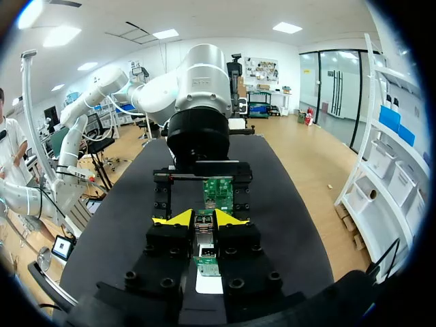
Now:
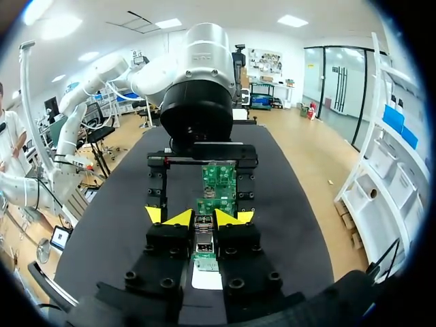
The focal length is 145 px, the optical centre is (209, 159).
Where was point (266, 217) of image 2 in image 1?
[265, 222]
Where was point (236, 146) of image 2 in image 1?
[233, 164]
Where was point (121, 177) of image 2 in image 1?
[125, 189]
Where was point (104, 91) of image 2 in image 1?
[103, 102]
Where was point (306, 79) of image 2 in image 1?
[302, 85]
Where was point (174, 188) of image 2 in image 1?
[176, 199]
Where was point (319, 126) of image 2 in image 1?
[316, 131]
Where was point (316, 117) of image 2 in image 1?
[313, 122]
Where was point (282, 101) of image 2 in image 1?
[279, 108]
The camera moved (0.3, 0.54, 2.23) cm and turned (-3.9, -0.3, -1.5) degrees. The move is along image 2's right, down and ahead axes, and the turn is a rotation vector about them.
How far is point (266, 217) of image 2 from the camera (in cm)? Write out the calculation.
Same point in image 1: (265, 222)
Lens distortion: too large to triangulate
Estimated depth ≈ 31.0 cm
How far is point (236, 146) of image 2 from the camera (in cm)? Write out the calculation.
Same point in image 1: (233, 164)
Lens distortion: small
Corrected for the turn = (233, 164) rotated by (3.9, 0.3, 1.5) degrees = (234, 155)
Parallax in y = 155 - 146 = 9 px, too small to triangulate
Estimated depth ≈ 15.8 cm
